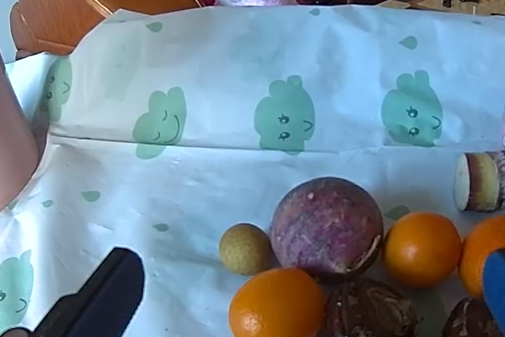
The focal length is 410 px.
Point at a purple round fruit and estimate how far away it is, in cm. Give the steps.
Position in the image: (329, 222)
Endpoints: (276, 210), (379, 244)
Apparent size = sqrt((379 - 276)**2 + (244 - 210)**2) = 108 px
Physical size ~ 4.8 cm
Distance from the camera = focal length * physical size / apparent size = 410 * 4.8 / 108 = 18.2 cm
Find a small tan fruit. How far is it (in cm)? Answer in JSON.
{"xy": [243, 246], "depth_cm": 18.4}
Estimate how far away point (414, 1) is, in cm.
173.0
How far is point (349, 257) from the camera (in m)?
0.16
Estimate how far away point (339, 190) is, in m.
0.18
